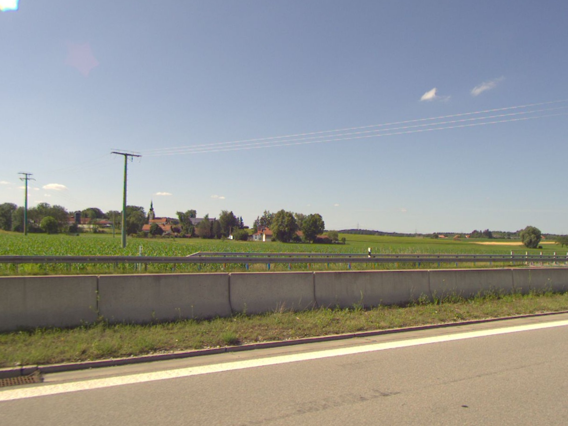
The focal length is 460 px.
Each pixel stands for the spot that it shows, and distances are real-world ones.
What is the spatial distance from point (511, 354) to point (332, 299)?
3.78 meters

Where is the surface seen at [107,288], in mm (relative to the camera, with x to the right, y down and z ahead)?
(-2825, 1149, 7161)

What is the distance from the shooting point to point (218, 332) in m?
6.77

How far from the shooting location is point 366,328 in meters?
8.21

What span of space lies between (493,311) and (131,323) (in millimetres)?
7939

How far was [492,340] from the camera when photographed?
24.7 ft

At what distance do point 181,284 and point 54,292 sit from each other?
204cm

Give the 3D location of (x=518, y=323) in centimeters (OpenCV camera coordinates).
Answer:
(452, 206, 912)

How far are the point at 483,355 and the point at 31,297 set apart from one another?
6.50 meters

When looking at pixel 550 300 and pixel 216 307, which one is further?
pixel 550 300

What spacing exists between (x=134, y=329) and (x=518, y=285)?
36.9 ft

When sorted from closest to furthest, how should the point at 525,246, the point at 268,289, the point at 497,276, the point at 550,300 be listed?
the point at 268,289, the point at 550,300, the point at 497,276, the point at 525,246

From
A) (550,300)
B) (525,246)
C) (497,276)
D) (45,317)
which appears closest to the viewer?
(45,317)

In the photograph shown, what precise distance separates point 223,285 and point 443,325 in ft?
13.8

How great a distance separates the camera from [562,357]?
20.8ft

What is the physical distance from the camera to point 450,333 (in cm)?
797

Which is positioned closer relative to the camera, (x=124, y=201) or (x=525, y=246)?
(x=525, y=246)

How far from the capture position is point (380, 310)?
9.30 metres

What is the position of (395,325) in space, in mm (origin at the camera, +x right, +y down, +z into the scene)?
(2068, 2036, 8673)

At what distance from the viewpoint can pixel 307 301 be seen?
9.11m

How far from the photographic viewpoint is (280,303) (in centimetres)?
872

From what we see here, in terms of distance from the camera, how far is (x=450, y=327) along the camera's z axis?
8505 millimetres

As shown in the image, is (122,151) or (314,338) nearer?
(314,338)
